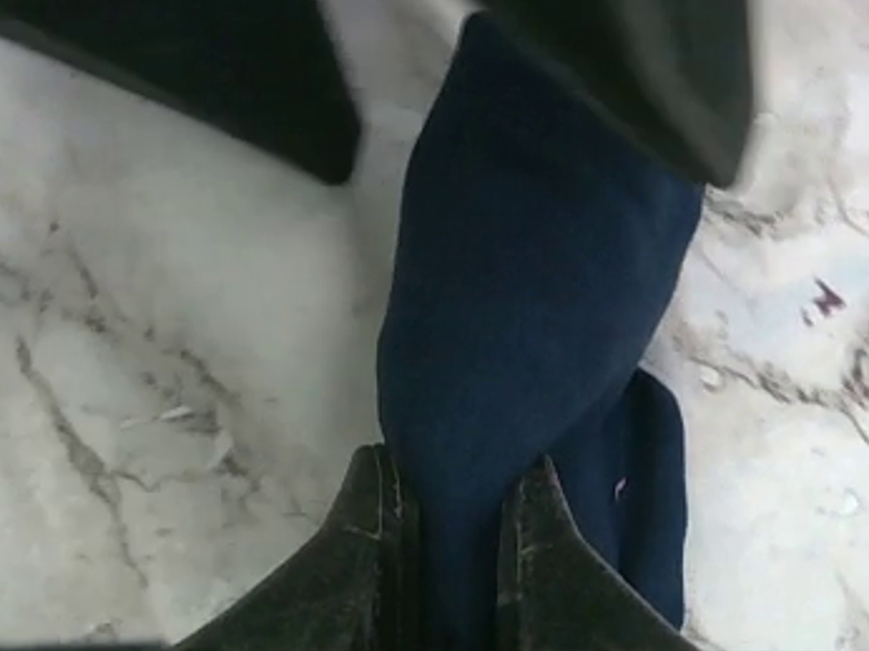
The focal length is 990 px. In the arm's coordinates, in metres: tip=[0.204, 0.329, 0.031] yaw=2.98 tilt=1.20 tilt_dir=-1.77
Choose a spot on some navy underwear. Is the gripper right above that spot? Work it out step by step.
Navy underwear: at (526, 280)
Spot straight below the gripper: (471, 478)
Gap right in the picture ≈ 0.006 m
Gap up in the picture ≈ 0.023 m
Picture right, in the arm's axes = (cos(yaw), sin(yaw)) = (cos(2.98), sin(2.98)) = (-0.987, 0.161)
Picture up, in the arm's axes = (-sin(yaw), cos(yaw)) = (-0.161, -0.987)
Move = gap right · picture right + gap up · picture up = 0.006 · (-0.987, 0.161) + 0.023 · (-0.161, -0.987) = (-0.010, -0.022) m
Goal = tip + move = (0.204, 0.329) + (-0.010, -0.022) = (0.194, 0.307) m
Length of the move = √((-0.010)² + (-0.022)²) = 0.024 m
Lined up (within 0.02 m)? 0.024 ≥ 0.02, so no
